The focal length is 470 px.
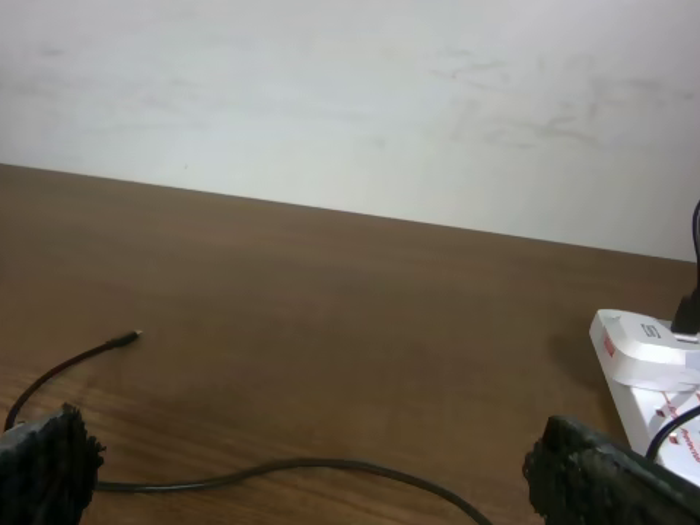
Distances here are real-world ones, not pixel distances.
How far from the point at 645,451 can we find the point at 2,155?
86.9 cm

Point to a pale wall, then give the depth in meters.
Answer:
(321, 88), 0.568 meters

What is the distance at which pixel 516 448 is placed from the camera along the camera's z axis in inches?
12.42

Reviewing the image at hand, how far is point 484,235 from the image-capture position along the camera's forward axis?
608 millimetres

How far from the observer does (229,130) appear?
24.09 inches

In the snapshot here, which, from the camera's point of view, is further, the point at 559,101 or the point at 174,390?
the point at 559,101

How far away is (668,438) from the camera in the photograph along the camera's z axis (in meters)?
0.302

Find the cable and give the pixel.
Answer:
(318,464)

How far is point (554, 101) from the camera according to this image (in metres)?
0.534

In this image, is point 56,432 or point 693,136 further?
point 693,136

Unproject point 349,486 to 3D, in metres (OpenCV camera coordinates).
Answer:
(-0.001, 0.131, 0.278)

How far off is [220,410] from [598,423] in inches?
10.37

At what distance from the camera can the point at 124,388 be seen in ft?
1.069

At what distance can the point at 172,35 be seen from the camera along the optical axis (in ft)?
1.862

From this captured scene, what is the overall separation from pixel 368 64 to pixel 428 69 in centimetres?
6.8

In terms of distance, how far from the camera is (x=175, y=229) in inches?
21.70

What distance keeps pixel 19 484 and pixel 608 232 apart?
639 mm

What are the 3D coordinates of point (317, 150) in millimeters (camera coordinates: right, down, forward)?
(-43, -143, 606)

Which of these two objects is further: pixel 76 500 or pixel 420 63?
pixel 420 63
